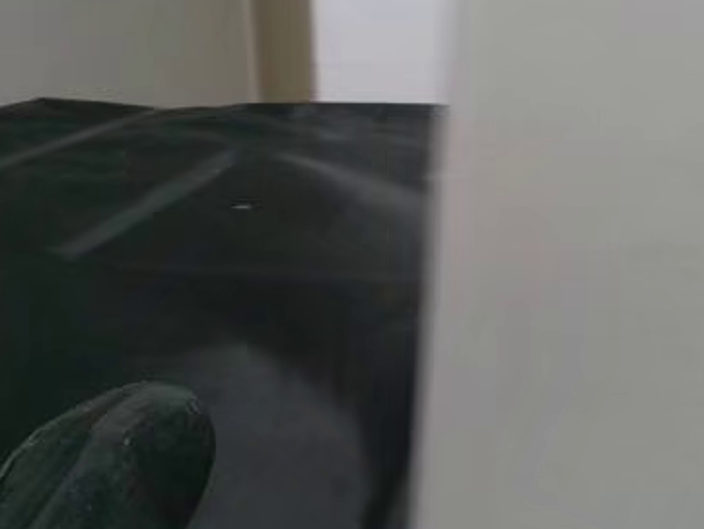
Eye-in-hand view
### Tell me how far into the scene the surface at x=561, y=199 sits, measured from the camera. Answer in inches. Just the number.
2.6

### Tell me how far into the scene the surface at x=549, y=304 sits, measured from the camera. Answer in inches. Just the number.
2.7

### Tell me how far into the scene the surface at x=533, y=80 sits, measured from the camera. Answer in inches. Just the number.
2.5

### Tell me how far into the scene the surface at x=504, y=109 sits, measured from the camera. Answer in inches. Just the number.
2.6

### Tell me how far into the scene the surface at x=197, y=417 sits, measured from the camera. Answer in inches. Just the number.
3.7

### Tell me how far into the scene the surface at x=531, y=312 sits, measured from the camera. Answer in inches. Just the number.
2.7

